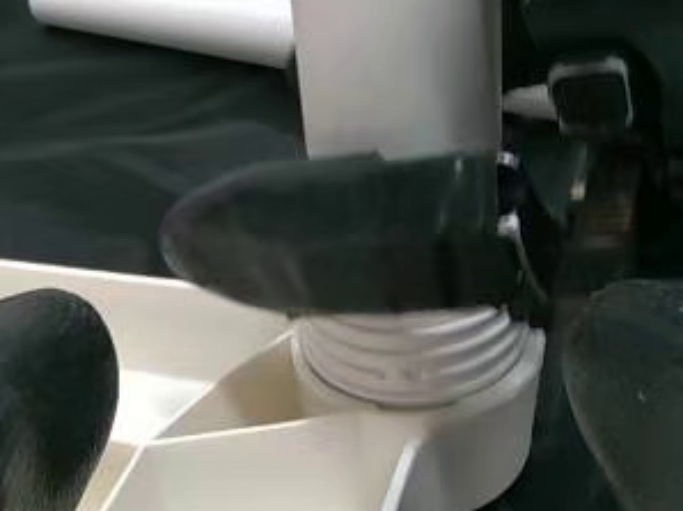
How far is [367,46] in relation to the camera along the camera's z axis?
0.16 metres

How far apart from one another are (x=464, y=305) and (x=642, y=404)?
0.06m

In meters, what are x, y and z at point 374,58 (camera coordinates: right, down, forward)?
(0.005, -0.033, 0.156)

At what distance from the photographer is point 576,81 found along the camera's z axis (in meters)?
0.14

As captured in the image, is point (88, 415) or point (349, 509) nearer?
point (88, 415)

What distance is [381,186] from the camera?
0.462ft

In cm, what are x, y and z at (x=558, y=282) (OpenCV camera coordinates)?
(3.4, 0.4, 15.0)

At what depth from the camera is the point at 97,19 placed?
1.381 ft

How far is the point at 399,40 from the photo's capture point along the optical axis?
0.15 meters

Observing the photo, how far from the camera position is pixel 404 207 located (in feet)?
0.45

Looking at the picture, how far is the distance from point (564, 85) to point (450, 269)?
33mm

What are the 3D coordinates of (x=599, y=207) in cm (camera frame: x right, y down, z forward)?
(3.9, -0.7, 14.5)

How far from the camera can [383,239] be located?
14.0cm

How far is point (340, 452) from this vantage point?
17.6 cm

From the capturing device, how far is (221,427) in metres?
0.19

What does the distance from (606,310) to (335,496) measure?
98 mm

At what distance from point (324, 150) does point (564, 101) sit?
4.5 centimetres
